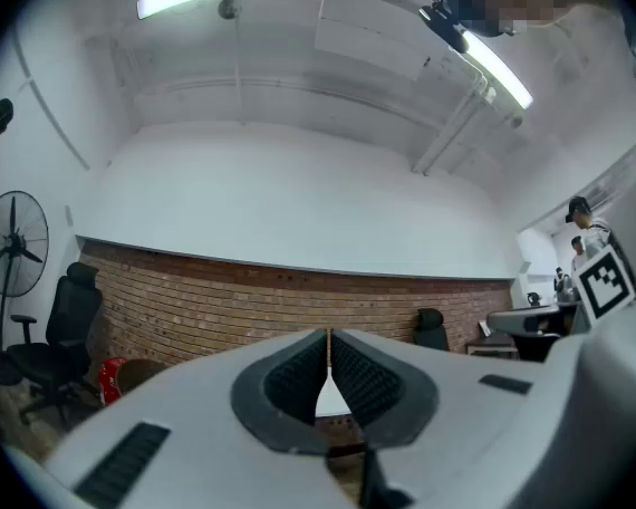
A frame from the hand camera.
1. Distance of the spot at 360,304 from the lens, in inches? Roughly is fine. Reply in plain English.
Measured from the camera, the spot at 360,304 is 49 in away.
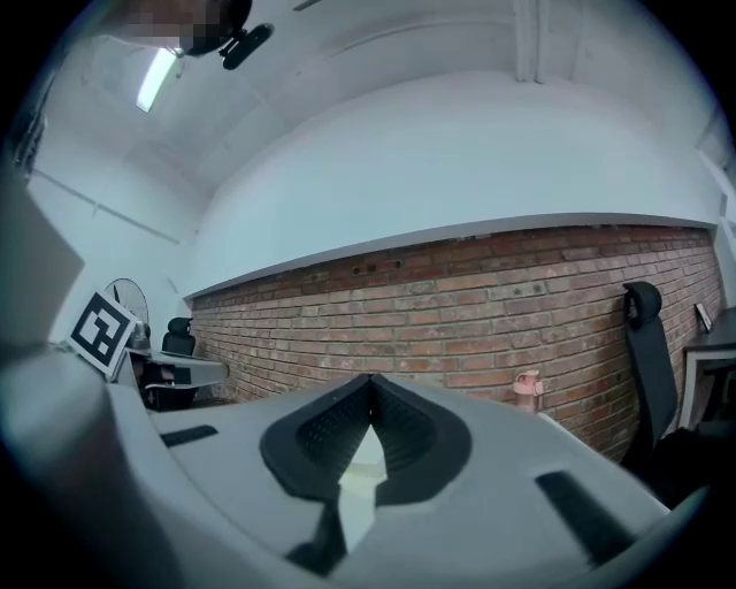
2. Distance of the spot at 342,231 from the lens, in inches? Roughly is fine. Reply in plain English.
Measured from the camera, the spot at 342,231 is 28 in away.
